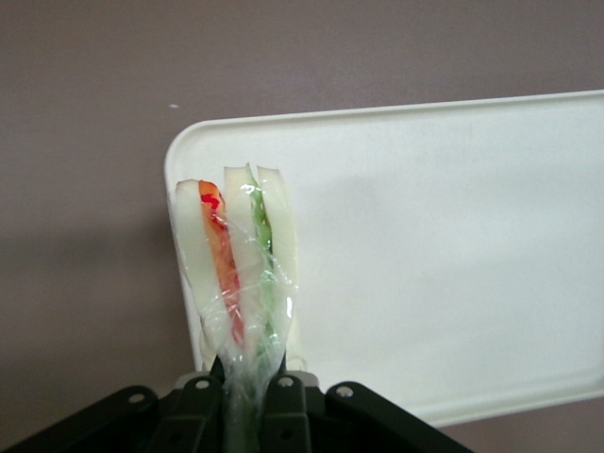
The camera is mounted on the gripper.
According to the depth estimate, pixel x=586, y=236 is 0.324 m from the camera.
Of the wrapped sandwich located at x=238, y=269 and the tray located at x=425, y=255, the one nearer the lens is the wrapped sandwich.
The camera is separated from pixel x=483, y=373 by 0.327 m.
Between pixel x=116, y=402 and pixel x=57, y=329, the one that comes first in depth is pixel x=116, y=402.
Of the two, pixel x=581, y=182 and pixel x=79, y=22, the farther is pixel x=581, y=182.
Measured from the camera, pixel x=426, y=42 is 0.282 m away.
